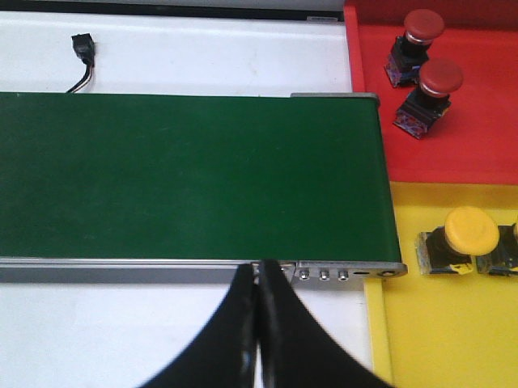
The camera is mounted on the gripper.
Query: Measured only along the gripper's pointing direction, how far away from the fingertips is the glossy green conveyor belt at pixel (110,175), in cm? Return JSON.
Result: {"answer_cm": 19.8}
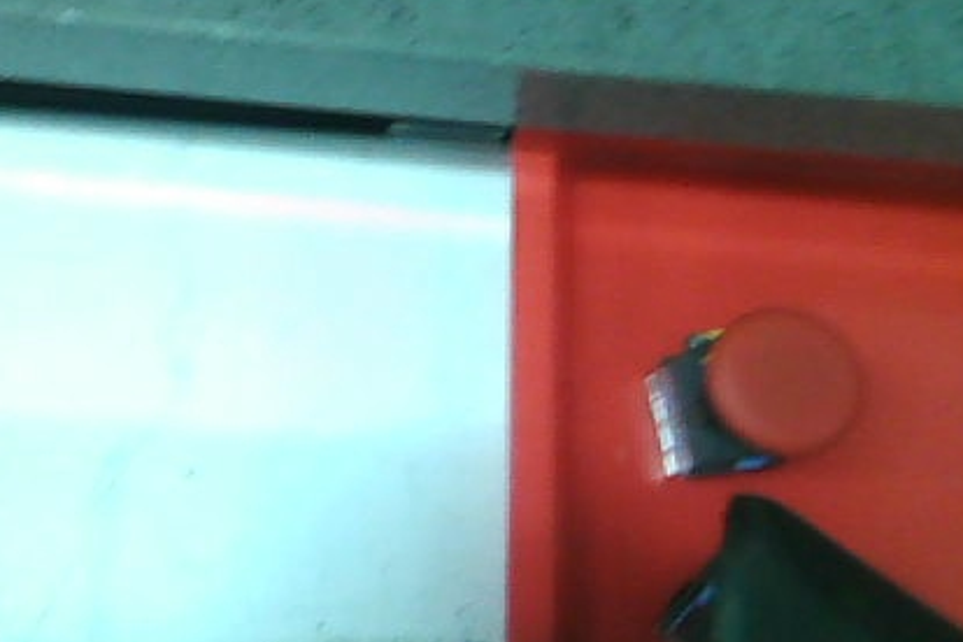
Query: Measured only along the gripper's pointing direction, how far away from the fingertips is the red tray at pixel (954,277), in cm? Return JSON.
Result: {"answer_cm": 25.7}
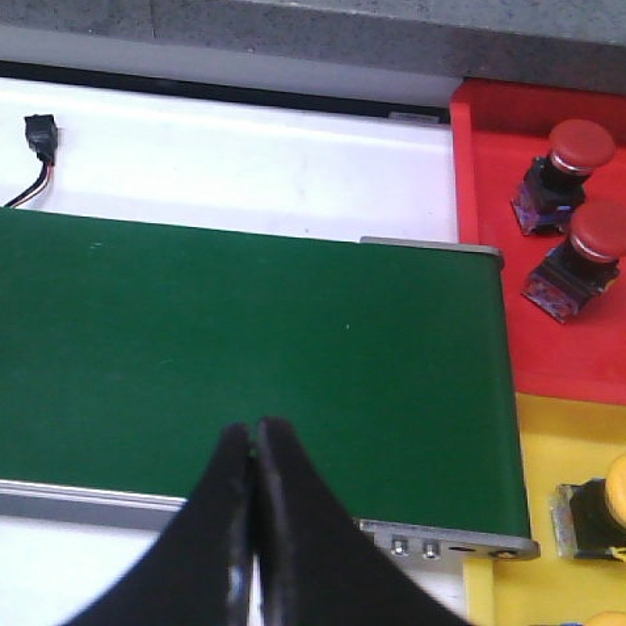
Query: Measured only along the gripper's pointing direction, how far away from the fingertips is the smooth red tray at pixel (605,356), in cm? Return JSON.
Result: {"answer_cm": 26.4}
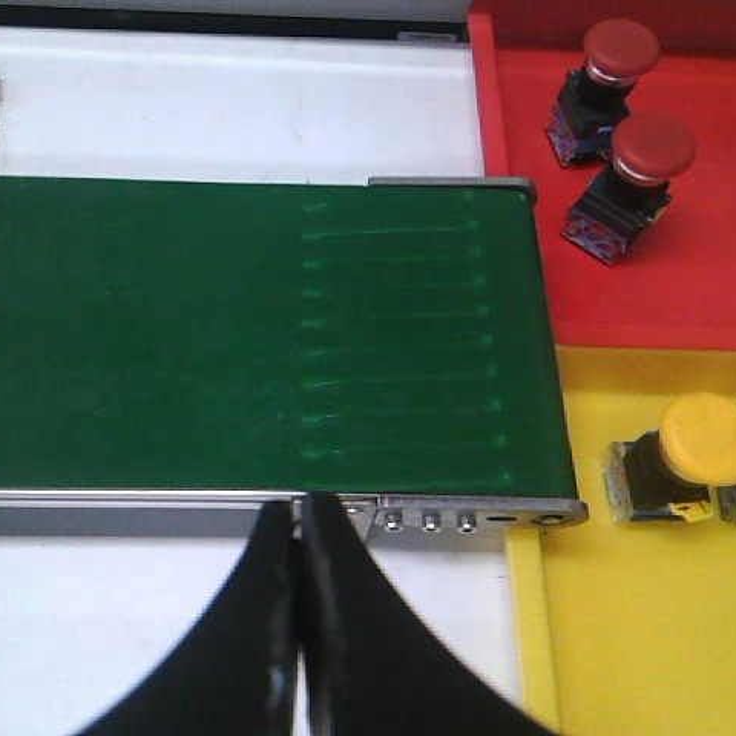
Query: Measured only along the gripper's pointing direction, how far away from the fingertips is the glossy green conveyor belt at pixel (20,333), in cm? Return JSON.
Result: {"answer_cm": 19.8}
